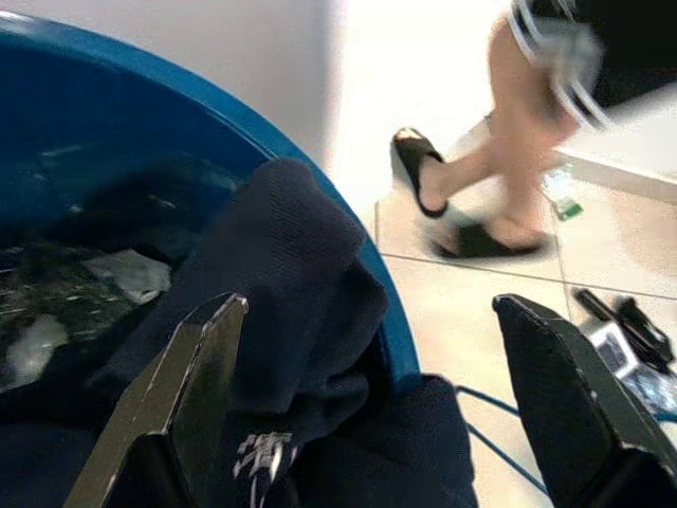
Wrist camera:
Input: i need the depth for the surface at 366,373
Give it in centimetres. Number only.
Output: 17.0
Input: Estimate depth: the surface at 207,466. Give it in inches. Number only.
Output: 3.3
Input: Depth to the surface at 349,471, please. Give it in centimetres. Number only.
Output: 14.2
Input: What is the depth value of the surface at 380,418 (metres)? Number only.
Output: 0.151
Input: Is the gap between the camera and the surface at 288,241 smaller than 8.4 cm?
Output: no
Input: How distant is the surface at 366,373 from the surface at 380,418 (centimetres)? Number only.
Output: 2.3
